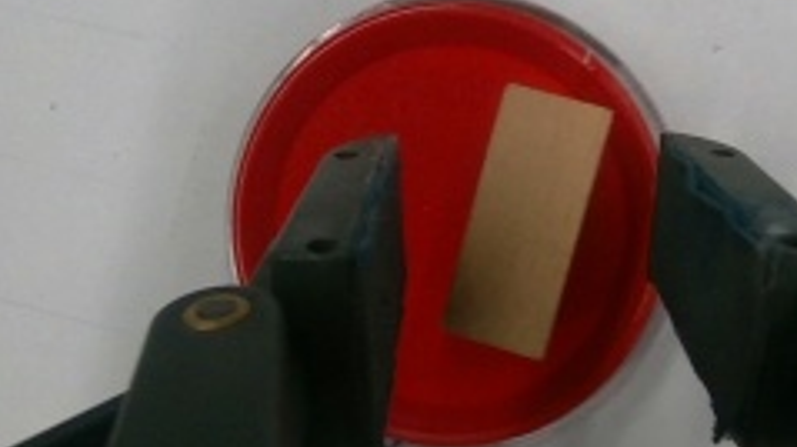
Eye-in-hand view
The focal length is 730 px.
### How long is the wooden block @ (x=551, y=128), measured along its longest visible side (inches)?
Looks like 1.4 in.

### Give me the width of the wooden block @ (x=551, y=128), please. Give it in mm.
Something like 15 mm.

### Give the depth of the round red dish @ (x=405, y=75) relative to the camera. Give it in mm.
About 125 mm from the camera.

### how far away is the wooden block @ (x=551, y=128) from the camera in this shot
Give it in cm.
9.8 cm.

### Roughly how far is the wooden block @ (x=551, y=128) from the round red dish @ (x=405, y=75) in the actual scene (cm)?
Somewhere around 3.8 cm.

